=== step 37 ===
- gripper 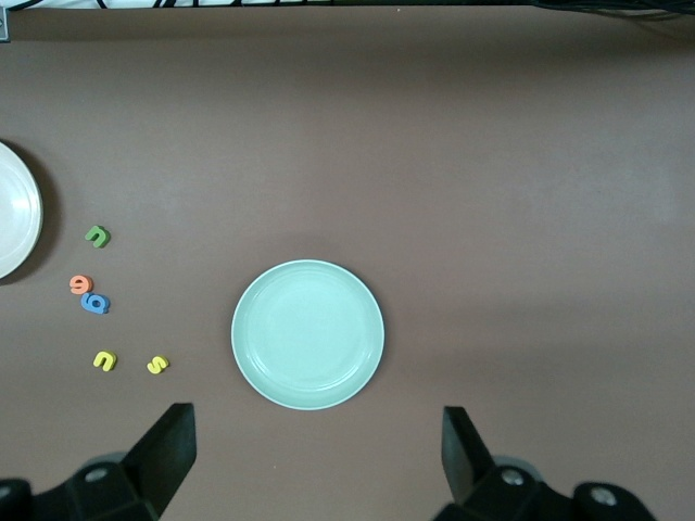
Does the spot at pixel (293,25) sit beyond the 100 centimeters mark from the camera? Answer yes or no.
No.
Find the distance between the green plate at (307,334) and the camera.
56.7 centimeters.
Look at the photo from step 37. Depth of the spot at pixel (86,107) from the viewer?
55.2 centimeters.
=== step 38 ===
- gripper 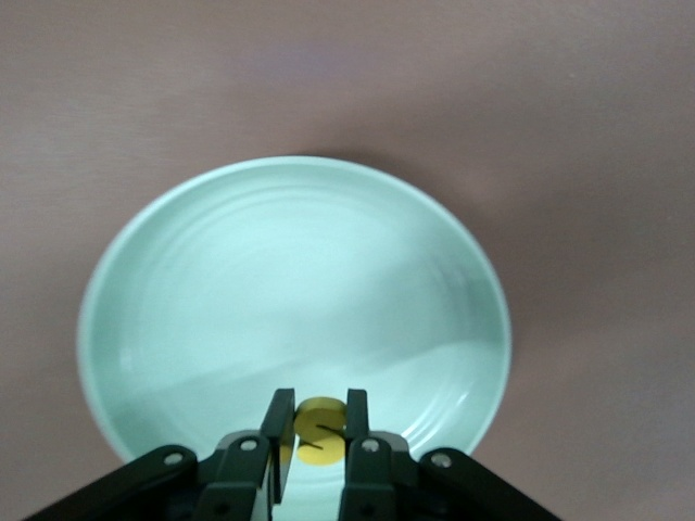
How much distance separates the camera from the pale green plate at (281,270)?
20.3 centimeters.
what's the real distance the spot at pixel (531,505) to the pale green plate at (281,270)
14.1 centimeters.
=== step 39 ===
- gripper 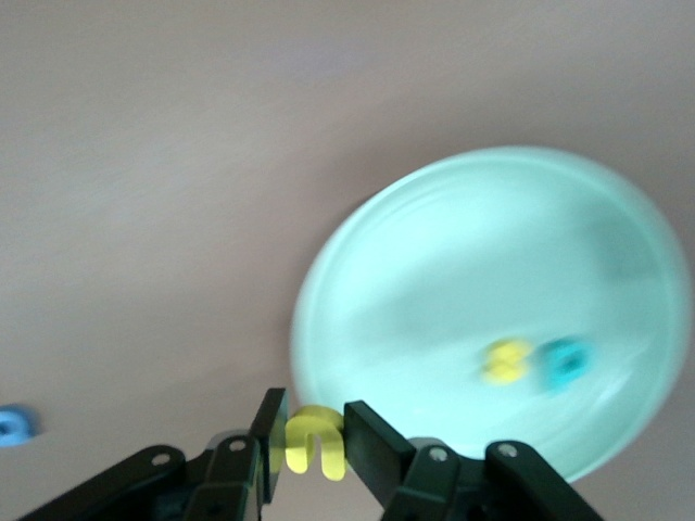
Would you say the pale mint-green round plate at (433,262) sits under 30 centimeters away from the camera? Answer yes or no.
Yes.
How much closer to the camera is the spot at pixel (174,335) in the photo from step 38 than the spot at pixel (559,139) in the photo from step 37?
35.0 centimeters.
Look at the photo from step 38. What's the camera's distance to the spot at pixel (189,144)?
18.8 centimeters.
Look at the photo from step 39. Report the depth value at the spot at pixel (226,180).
22.1 centimeters.
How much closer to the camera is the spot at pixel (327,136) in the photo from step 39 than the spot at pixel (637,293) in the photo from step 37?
35.6 centimeters.
